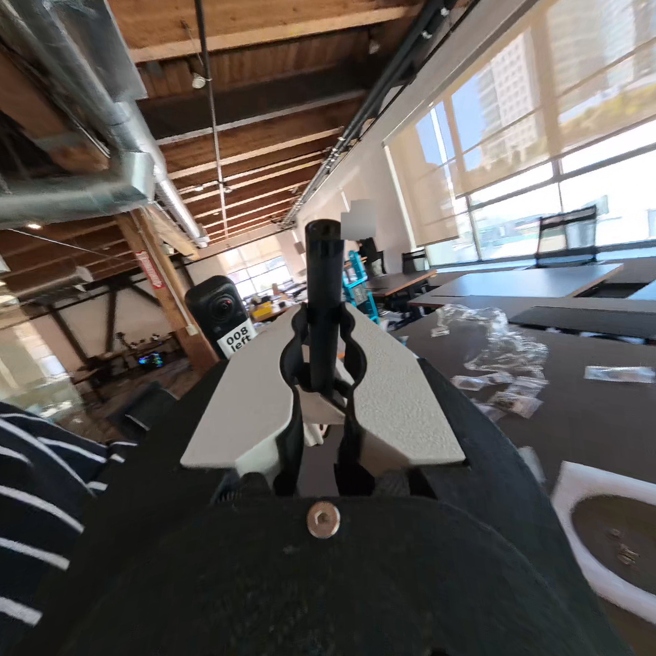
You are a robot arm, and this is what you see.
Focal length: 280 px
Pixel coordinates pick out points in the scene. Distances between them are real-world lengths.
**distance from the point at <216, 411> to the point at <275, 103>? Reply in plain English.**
I'd say 4.20m.

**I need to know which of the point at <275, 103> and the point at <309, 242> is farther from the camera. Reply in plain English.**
The point at <275, 103> is further away.

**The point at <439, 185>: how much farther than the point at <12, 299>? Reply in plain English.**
The point at <439, 185> sits 1.46m further back.

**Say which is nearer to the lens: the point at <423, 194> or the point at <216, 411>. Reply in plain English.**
The point at <216, 411> is closest.

